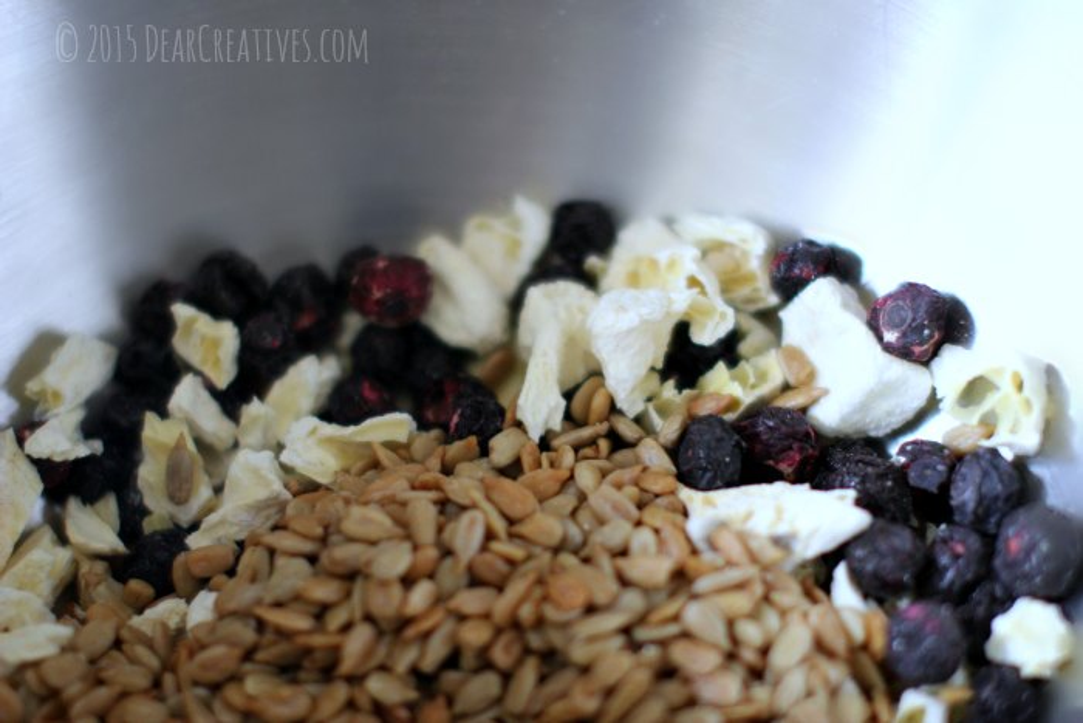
The Euclidean distance from the dried blueberry at column 1038, row 553 to point column 568, row 550 measures six centimetres.
Looking through the camera, the dried blueberry at column 1038, row 553 is about twenty centimetres away.
The distance of point column 857, row 620 from the dark dried berry at column 865, row 479 is about two centimetres.
Measured point to point, the white dried fruit chunk at column 778, row 516 and point column 13, row 47 are twelve centimetres apart.
The camera sees the white dried fruit chunk at column 778, row 516 at a depth of twenty-one centimetres.
The dark dried berry at column 865, row 479 is at a depth of twenty-two centimetres.
